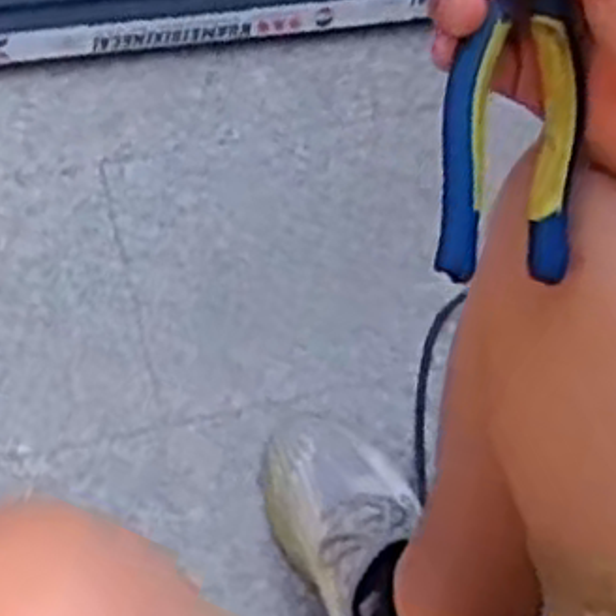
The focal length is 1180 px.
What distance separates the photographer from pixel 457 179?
1.540 feet

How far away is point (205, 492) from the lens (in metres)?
0.999

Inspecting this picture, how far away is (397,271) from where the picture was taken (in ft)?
3.723

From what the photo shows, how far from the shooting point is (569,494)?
52.0 centimetres

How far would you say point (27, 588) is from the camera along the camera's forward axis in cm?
38.1

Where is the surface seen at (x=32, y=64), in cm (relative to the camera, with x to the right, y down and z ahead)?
(-29.7, -26.1, 123.8)

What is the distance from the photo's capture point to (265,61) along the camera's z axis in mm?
1281

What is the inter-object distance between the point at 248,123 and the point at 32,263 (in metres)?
0.280

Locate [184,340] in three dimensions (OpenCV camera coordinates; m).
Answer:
(-0.110, 0.029, 1.060)

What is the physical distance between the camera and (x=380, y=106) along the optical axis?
4.153 feet

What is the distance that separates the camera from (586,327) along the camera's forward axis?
489 mm

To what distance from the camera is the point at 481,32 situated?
1.491 ft

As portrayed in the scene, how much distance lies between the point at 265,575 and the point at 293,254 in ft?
1.031

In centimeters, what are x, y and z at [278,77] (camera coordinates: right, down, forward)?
(-3.1, -25.1, 127.8)

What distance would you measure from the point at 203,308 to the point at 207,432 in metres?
0.122

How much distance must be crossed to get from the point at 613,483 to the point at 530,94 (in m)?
0.163

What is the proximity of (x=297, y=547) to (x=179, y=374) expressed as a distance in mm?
190

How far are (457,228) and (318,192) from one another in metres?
0.713
